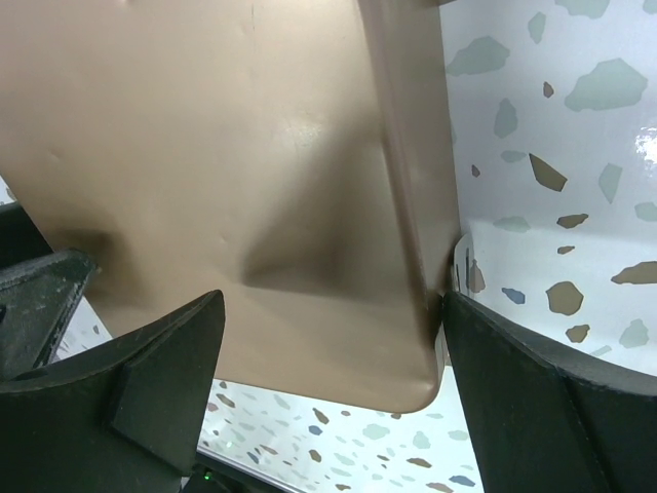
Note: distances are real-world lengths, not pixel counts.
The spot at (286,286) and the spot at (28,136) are 0.11 m apart.
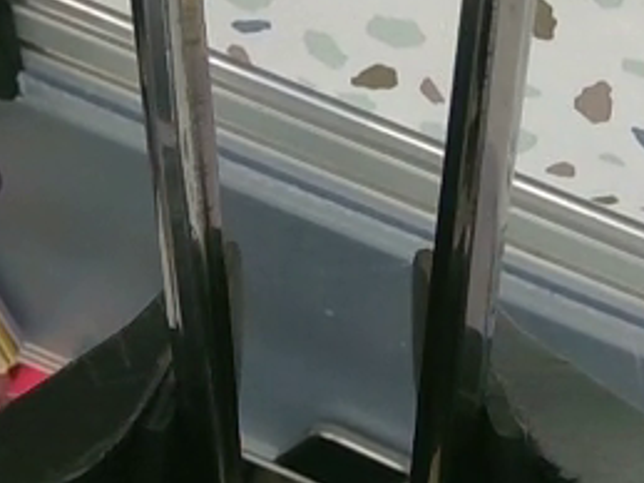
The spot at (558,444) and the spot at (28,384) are 0.84 m apart.
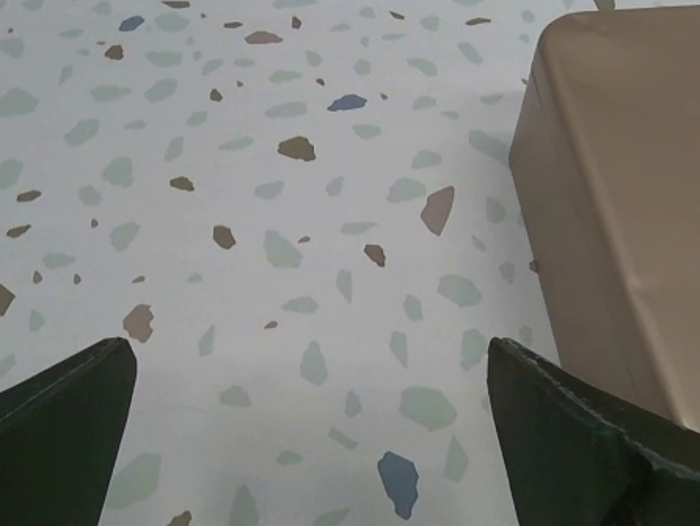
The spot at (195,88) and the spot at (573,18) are 0.19 m apart.
